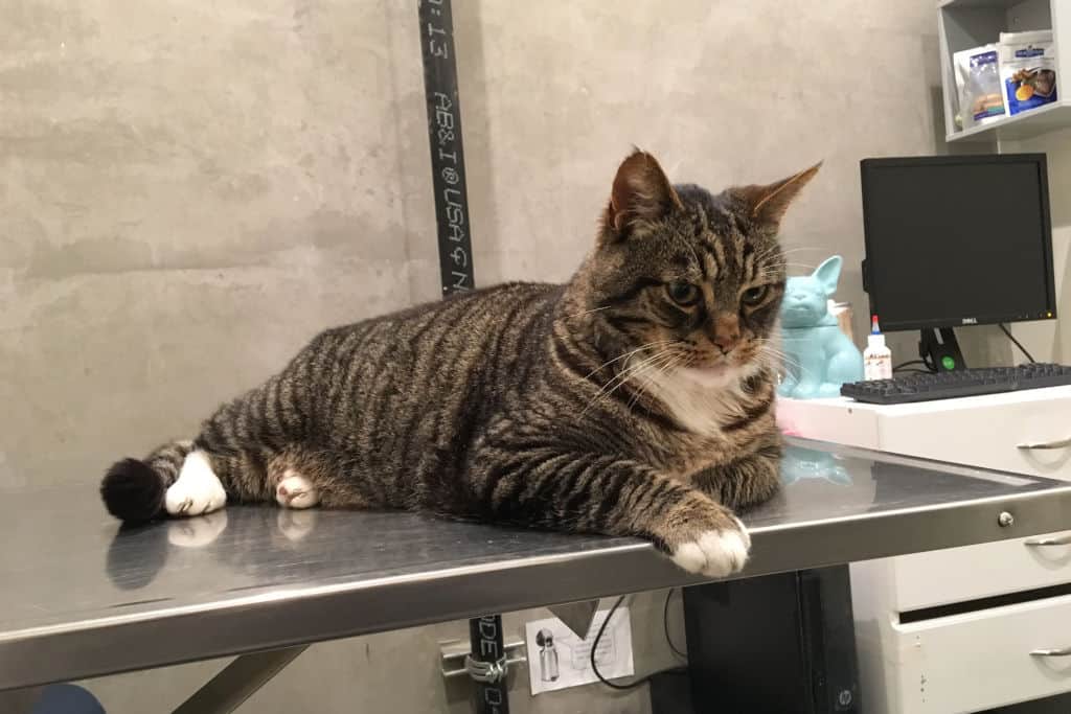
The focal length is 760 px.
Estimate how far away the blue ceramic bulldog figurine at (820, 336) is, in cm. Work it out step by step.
Edges: (828, 257), (827, 398)
Physical size ≈ 33.3 cm
Size in pixels = √((828 - 827)² + (398 - 257)²) = 141 px
Depth = focal length · physical size / size in pixels = 760 · 33.3 / 141 = 179.5 cm
